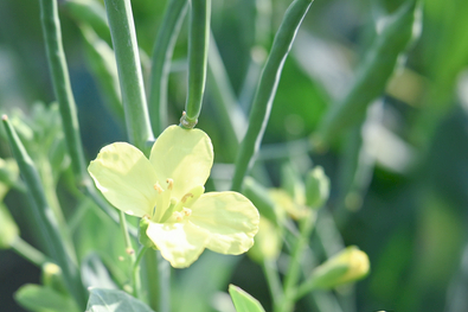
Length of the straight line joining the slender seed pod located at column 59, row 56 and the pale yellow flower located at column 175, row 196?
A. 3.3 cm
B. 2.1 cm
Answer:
A
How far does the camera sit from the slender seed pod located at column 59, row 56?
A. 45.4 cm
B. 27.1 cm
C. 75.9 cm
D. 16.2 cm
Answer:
D
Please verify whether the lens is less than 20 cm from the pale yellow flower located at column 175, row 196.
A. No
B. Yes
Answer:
B
